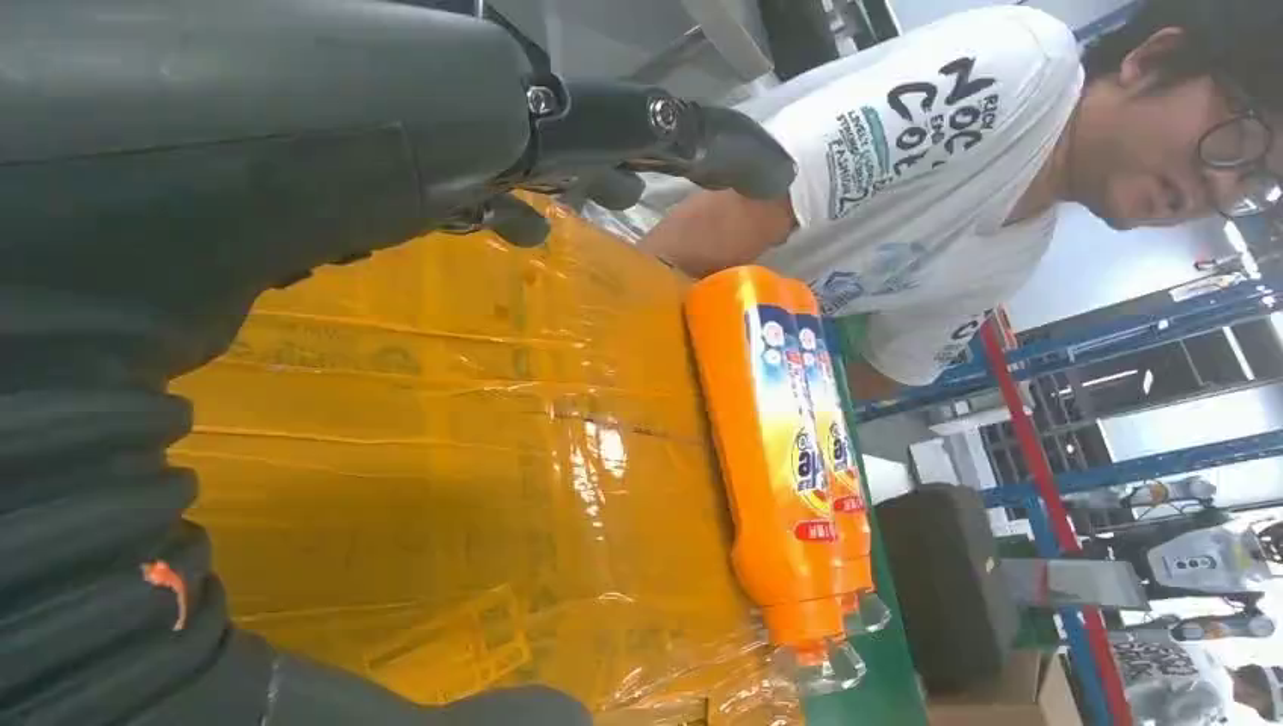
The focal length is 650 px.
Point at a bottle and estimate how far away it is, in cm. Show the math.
Location: (742, 324)
Edge pixels: (727, 490), (822, 472)
Span in pixels = √((822 - 727)² + (490 - 472)²) = 97 px
Real span ≈ 6.8 cm
Depth = focal length × real span / span in pixels = 650 × 6.8 / 97 = 45.6 cm
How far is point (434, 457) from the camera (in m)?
0.276
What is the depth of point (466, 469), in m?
0.288
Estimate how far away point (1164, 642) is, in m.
2.550
